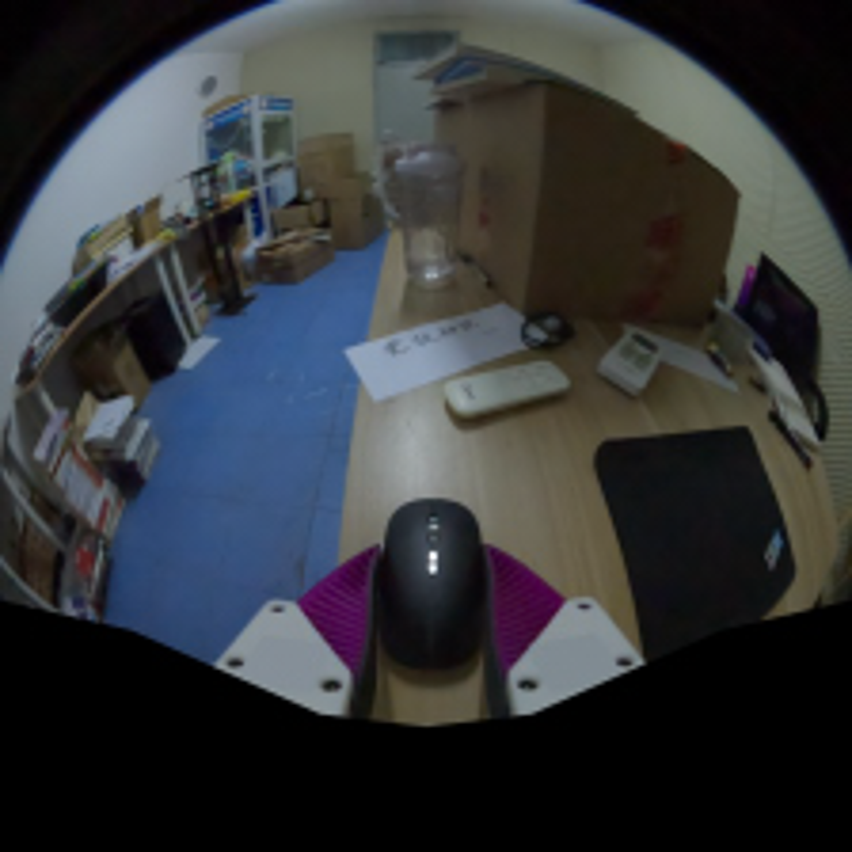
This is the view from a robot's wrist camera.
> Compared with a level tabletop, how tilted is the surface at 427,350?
1 degree
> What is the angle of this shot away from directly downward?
41 degrees
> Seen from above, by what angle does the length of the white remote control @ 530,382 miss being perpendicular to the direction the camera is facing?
18 degrees
